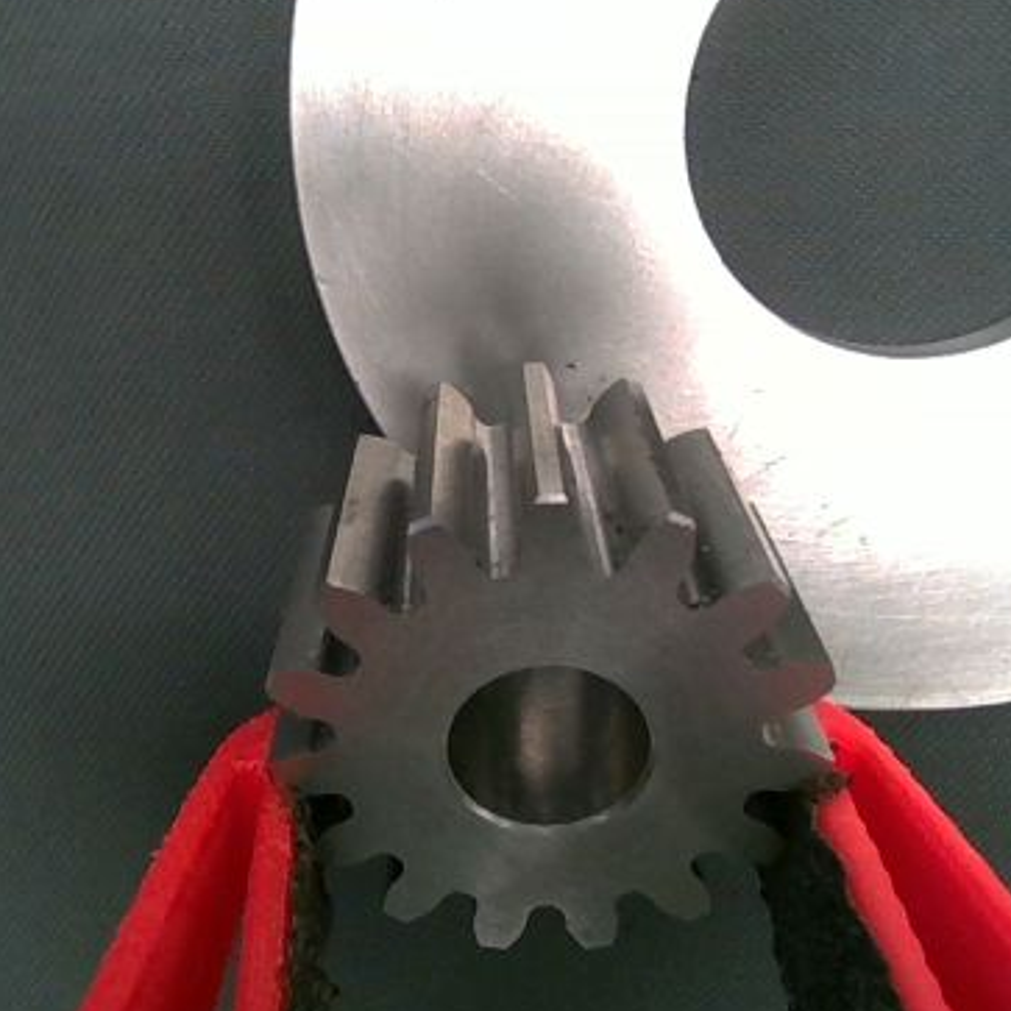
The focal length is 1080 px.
Quick check: width of the gear near x=502, y=641? No need to be exact.

~4 cm

